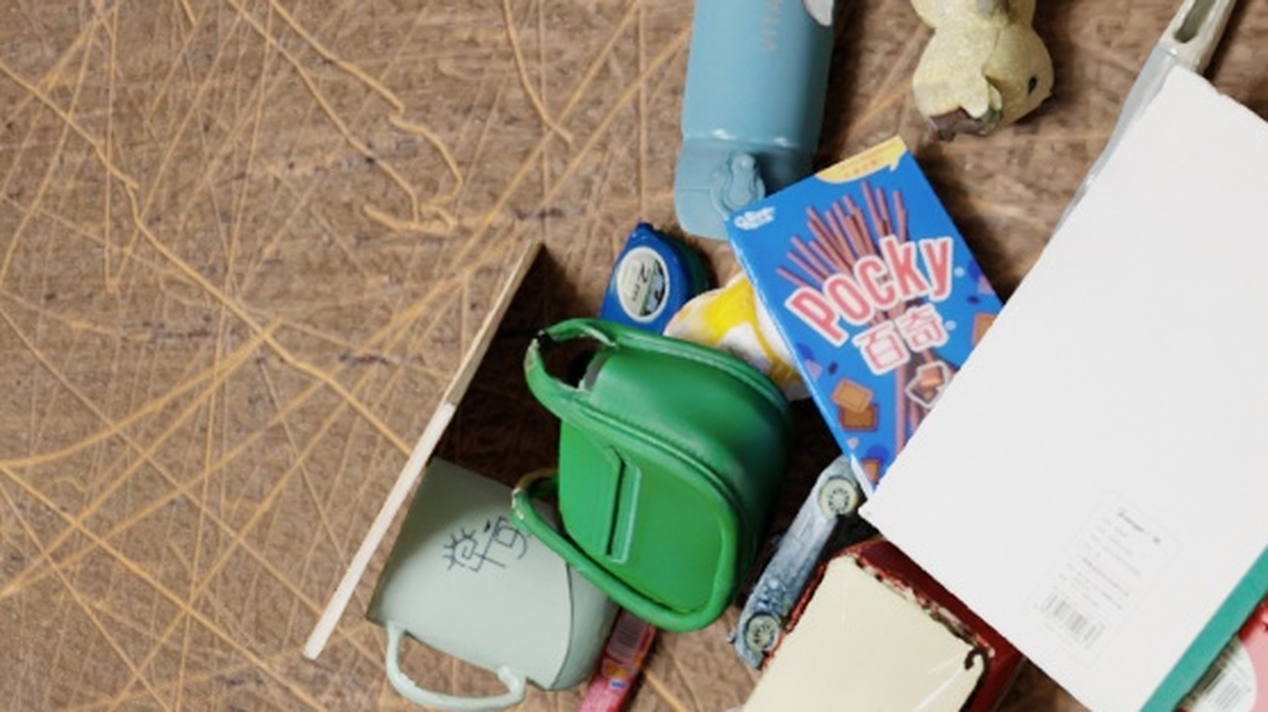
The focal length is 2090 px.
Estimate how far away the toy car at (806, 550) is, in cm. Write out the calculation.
Opposite edges: (854, 466), (738, 659)
True span: about 9.7 cm
Apparent span = sqrt((854 - 738)^2 + (659 - 466)^2) = 225 px
Distance from the camera = focal length * true span / apparent span = 2090 * 9.7 / 225 = 90.1 cm
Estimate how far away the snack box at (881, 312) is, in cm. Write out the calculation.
Opposite edges: (728, 218), (877, 486)
True span: about 12.7 cm
Apparent span = sqrt((877 - 728)^2 + (486 - 218)^2) = 307 px
Distance from the camera = focal length * true span / apparent span = 2090 * 12.7 / 307 = 86.5 cm
